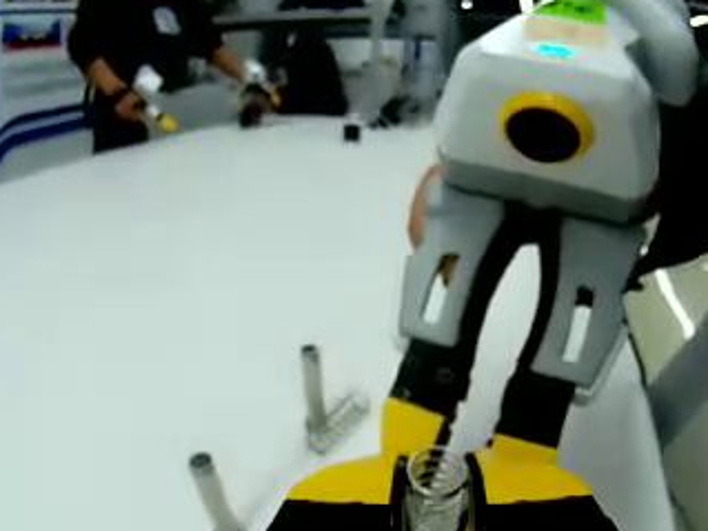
- Which sits further from the lens, the spring located at (x=436, y=498) or the spot at pixel (x=296, y=185)? Reply in plain English.
- Comparing the spring located at (x=436, y=498) and the spot at pixel (x=296, y=185), the more distant object is the spot at pixel (x=296, y=185).
- How do the spot at pixel (x=267, y=176) and the spot at pixel (x=309, y=463) compare, which is closer to the camera? Reply in plain English.
- The spot at pixel (x=267, y=176) and the spot at pixel (x=309, y=463) differ in depth, and the closer of them is the spot at pixel (x=309, y=463).
- Which sits in front relative to the camera, the spot at pixel (x=243, y=265) or the spot at pixel (x=225, y=12)? Reply in plain English.
- Measured from the camera, the closer of the spot at pixel (x=243, y=265) and the spot at pixel (x=225, y=12) is the spot at pixel (x=243, y=265).
- Between the spring located at (x=436, y=498) and the spot at pixel (x=309, y=463), what's the distance? Reply in plain English.
- The real-world distance between the spring located at (x=436, y=498) and the spot at pixel (x=309, y=463) is approximately 6.4 in.
- What's the camera's distance to the spot at pixel (x=247, y=276)? Reply in plain English.
- The distance from the camera to the spot at pixel (x=247, y=276) is 18.7 in.
- The spot at pixel (x=247, y=276) is how far from the spot at pixel (x=296, y=185)? Reply in plain English.
- The real-world distance between the spot at pixel (x=296, y=185) and the spot at pixel (x=247, y=276) is approximately 14.8 in.
- what depth is the spot at pixel (x=107, y=434) at
Reply in plain English.
- The distance from the camera to the spot at pixel (x=107, y=434) is 10.3 in.
